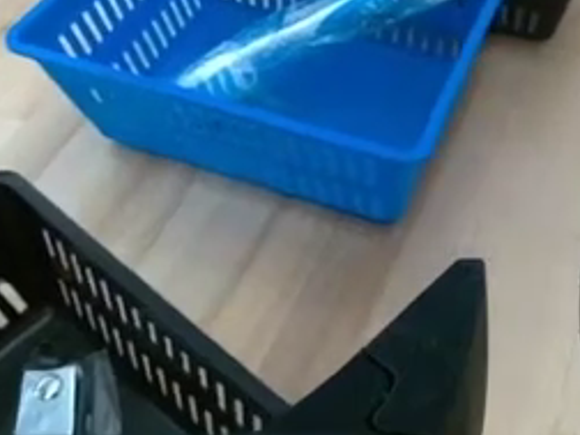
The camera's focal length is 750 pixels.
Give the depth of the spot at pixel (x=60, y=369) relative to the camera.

Around 9.6 in.

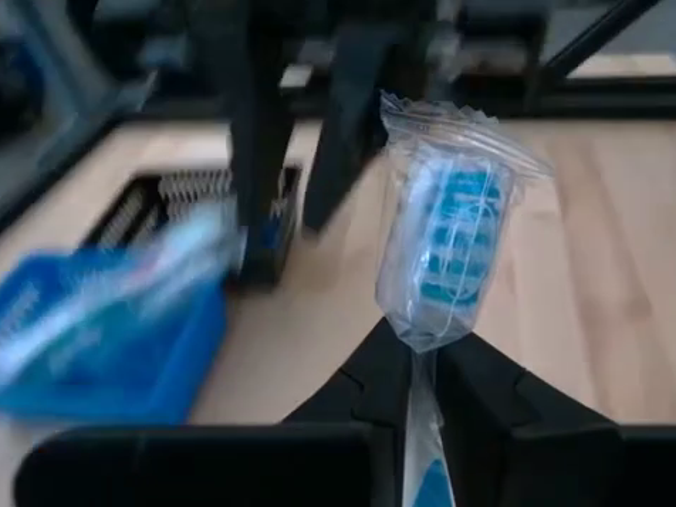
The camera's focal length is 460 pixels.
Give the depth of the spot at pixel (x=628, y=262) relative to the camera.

Around 13.1 in.

